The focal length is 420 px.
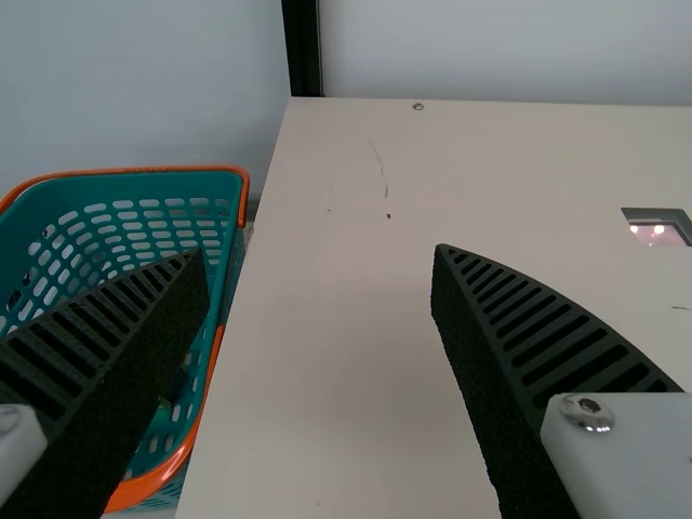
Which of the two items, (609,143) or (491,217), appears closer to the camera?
(491,217)

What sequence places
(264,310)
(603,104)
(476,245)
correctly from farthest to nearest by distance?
(603,104) > (476,245) > (264,310)

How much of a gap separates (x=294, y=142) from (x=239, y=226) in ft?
0.406

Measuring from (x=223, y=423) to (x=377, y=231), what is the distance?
209 millimetres

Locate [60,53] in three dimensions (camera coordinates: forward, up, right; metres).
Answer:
(0.570, 0.272, -0.391)

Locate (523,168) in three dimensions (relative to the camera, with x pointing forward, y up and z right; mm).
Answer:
(460, 93, 195)

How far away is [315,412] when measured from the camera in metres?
0.285

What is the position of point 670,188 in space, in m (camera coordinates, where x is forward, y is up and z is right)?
(0.437, 0.067, 0.340)

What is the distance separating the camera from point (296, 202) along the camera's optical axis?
42.2cm

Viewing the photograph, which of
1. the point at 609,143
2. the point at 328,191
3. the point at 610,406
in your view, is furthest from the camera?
the point at 609,143

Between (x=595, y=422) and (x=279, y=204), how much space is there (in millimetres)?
379

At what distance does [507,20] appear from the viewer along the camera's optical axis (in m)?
0.525

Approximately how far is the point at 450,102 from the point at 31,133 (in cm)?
65.1

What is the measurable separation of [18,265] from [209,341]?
280 mm

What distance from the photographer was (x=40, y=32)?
551 millimetres

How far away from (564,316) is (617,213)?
393 millimetres

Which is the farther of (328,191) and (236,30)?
(236,30)

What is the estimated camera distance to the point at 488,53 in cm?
55.7

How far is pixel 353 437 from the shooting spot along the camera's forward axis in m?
0.275

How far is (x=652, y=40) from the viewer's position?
53.9 centimetres

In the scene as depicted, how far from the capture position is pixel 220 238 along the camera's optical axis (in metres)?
0.602

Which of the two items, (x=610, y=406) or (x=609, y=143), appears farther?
(x=609, y=143)

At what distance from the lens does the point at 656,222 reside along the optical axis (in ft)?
1.330
